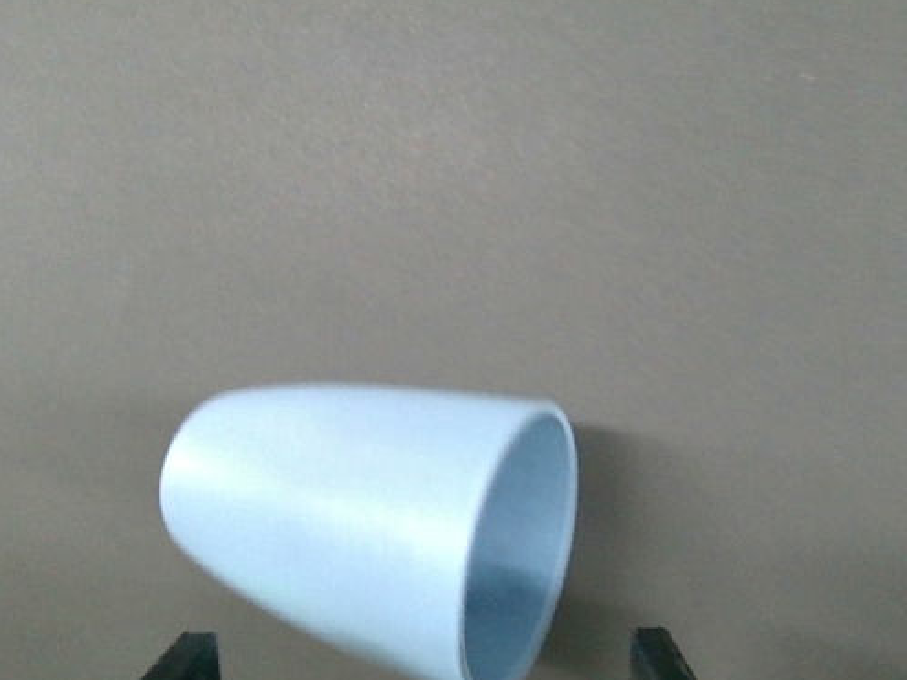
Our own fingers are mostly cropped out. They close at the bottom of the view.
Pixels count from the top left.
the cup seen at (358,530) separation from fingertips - 4 cm.
